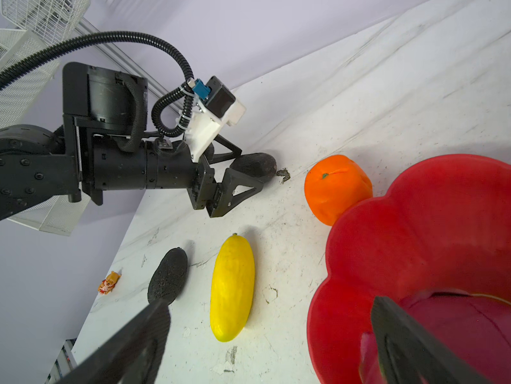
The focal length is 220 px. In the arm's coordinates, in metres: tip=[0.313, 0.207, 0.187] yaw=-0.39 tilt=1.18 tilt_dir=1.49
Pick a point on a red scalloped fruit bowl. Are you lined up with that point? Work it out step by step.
Red scalloped fruit bowl: pixel (472, 223)
Spot straight below the gripper: (364, 327)
Gap right in the image ≈ 0.108 m
Gap up in the image ≈ 0.068 m
Image right, in the arm's axes = (cos(yaw), sin(yaw)) = (cos(-0.39), sin(-0.39)) = (0.925, -0.380)
Image up, in the arm's axes = (-sin(yaw), cos(yaw)) = (0.380, 0.925)
Move = gap right × image right + gap up × image up = 0.108 × (0.925, -0.380) + 0.068 × (0.380, 0.925) = (0.126, 0.022) m
Target = tip + move = (0.313, 0.207) + (0.126, 0.022) = (0.439, 0.229) m
Length of the move = √(0.126² + 0.022²) = 0.128 m
Lined up (within 0.02 m)? 0.128 ≥ 0.02, so no
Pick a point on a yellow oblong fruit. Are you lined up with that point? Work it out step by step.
Yellow oblong fruit: pixel (234, 267)
Spot straight below the gripper: (364, 327)
Gap right in the image ≈ -0.140 m
Gap up in the image ≈ 0.068 m
Image right, in the arm's axes = (cos(yaw), sin(yaw)) = (cos(-0.39), sin(-0.39)) = (0.925, -0.380)
Image up, in the arm's axes = (-sin(yaw), cos(yaw)) = (0.380, 0.925)
Move = gap right × image right + gap up × image up = -0.140 × (0.925, -0.380) + 0.068 × (0.380, 0.925) = (-0.104, 0.116) m
Target = tip + move = (0.313, 0.207) + (-0.104, 0.116) = (0.209, 0.323) m
Length of the move = √((-0.104)² + 0.116²) = 0.156 m
Lined up (within 0.02 m)? 0.156 ≥ 0.02, so no
